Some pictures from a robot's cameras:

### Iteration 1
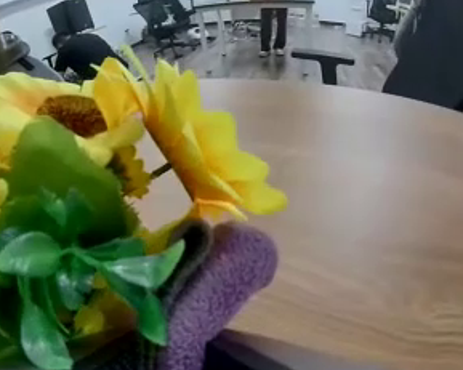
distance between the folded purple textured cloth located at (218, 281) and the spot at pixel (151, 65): 380.6 cm
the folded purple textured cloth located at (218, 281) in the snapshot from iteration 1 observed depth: 8.7 cm

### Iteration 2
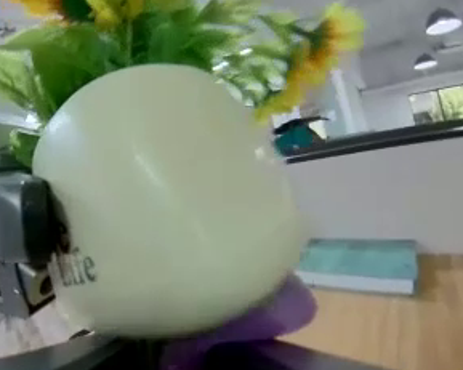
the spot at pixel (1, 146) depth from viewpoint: 11.5 cm
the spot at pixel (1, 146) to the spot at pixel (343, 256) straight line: 57.5 cm

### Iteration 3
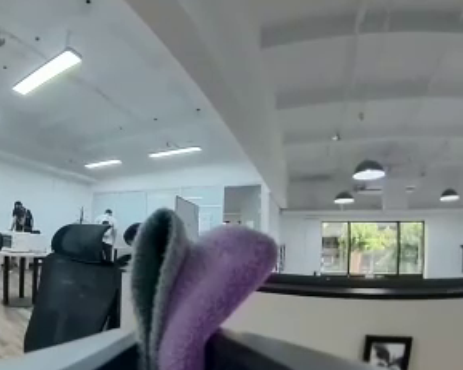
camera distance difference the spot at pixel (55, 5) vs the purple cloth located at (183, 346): 184.5 cm
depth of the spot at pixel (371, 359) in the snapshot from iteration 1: 13.3 cm
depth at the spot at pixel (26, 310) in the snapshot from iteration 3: 207.4 cm
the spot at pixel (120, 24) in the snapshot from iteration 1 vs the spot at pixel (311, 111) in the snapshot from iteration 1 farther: the spot at pixel (120, 24) in the snapshot from iteration 1
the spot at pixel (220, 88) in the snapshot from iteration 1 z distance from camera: 43.7 cm
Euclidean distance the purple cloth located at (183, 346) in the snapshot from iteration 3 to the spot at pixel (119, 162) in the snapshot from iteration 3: 597.6 cm
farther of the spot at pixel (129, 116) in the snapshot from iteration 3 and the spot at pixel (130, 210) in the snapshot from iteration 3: the spot at pixel (130, 210) in the snapshot from iteration 3
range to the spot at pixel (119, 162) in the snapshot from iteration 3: 538.6 cm
